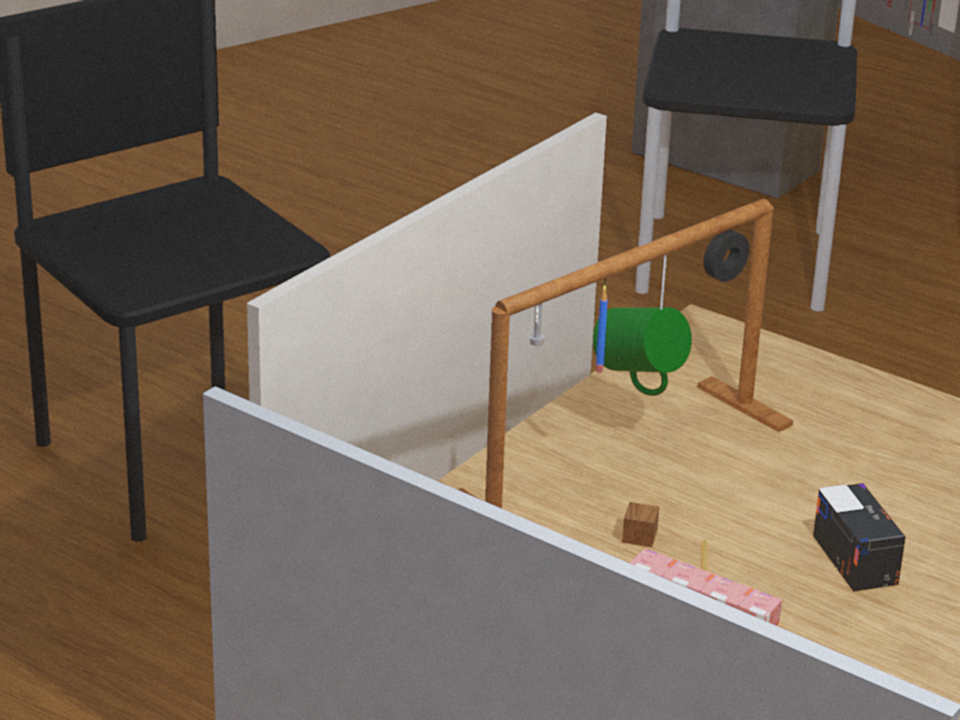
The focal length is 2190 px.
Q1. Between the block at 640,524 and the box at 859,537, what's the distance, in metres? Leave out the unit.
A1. 0.28

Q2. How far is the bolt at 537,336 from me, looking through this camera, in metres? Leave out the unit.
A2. 2.78

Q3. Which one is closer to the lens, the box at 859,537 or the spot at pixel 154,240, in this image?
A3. box at 859,537

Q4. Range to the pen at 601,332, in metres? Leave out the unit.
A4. 2.86

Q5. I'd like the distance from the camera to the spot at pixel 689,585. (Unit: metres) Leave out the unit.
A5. 2.70

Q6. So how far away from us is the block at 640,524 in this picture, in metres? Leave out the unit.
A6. 2.82

